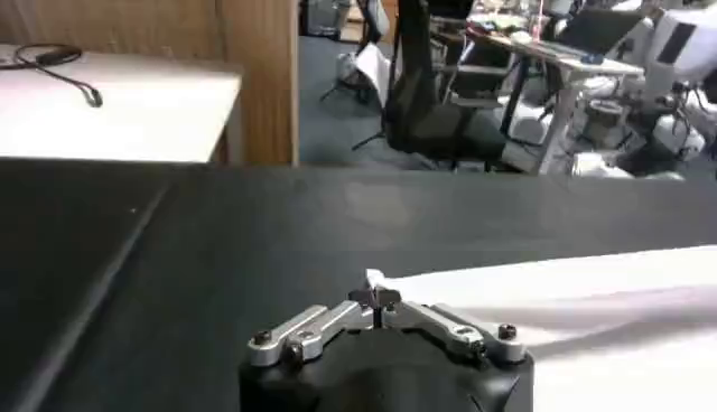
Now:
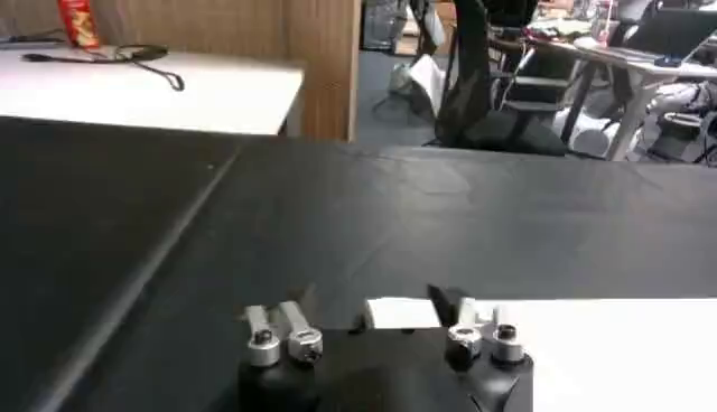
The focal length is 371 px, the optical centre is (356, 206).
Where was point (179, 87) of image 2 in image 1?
[96, 103]
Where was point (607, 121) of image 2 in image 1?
[542, 112]
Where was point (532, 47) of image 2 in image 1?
[472, 40]
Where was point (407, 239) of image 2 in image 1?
[350, 288]
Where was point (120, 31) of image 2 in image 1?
[20, 26]
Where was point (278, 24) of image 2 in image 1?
[210, 20]
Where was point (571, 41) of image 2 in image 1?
[508, 35]
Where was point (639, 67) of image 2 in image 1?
[568, 65]
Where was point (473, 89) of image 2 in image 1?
[416, 87]
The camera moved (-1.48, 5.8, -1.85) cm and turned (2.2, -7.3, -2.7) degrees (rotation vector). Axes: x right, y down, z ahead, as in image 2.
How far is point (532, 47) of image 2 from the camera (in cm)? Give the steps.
Same point in image 1: (472, 40)
Lens distortion: small
Corrected for the turn = (472, 40) rotated by (-2.2, 7.3, 2.7) degrees = (532, 56)
Shift in y = 56 − 47 = 9 px, too small to triangulate
Estimated depth ≈ 202.0 cm
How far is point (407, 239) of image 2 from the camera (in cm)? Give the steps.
Same point in image 1: (350, 288)
Lens distortion: small
Corrected for the turn = (350, 288) rotated by (-2.2, 7.3, 2.7) degrees = (393, 304)
Shift in y = 304 − 239 = 65 px
Pixels from centre = 304 − 206 = 98 px
Depth = (focal length × move down − pixels from centre × move ahead) ÷ shift = (371 × 5.8 − 98 × (-1.85)) ÷ 65 = (2151.8 − (-181.3)) ÷ 65 = 2333.1 ÷ 65 = 35.9 cm
